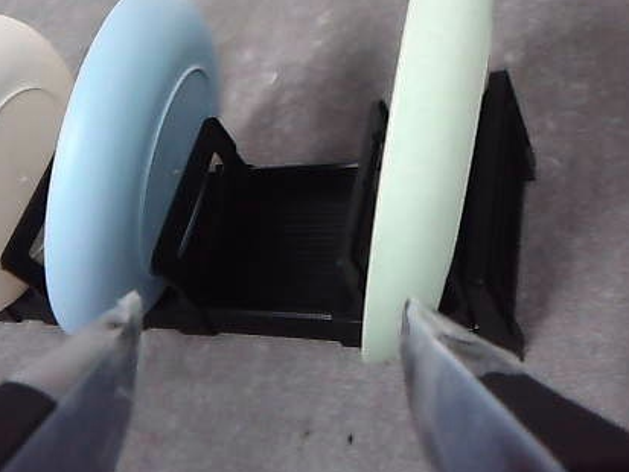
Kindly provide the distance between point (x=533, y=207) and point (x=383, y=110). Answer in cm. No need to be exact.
10 cm
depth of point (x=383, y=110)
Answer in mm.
372 mm
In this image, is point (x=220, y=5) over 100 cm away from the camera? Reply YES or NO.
NO
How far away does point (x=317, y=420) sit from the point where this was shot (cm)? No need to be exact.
37 cm
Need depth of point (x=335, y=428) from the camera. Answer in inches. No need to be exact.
14 in
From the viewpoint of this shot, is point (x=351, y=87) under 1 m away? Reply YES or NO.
YES
